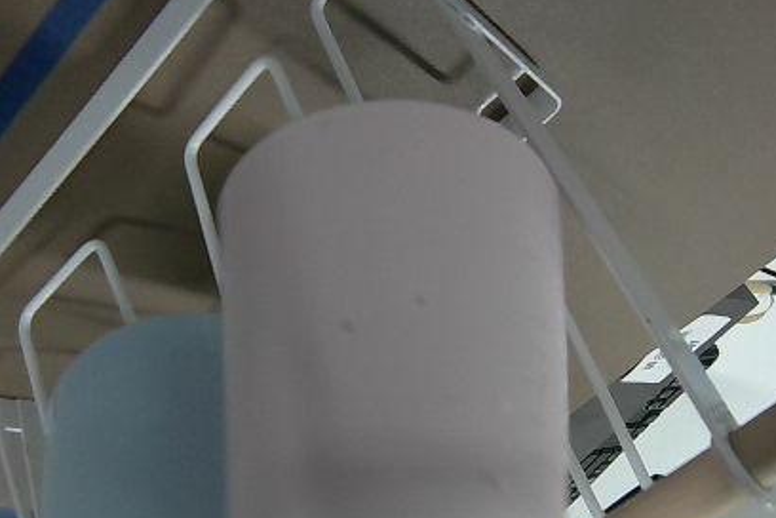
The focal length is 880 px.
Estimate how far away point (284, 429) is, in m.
0.150
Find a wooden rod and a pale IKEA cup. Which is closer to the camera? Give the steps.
Wooden rod: pixel (773, 442), depth ≈ 17.6 cm
Pale IKEA cup: pixel (392, 275), depth ≈ 15.5 cm
Depths: 15.5 < 17.6
Closer to the camera: pale IKEA cup
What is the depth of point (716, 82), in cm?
36.5
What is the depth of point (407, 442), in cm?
14.5
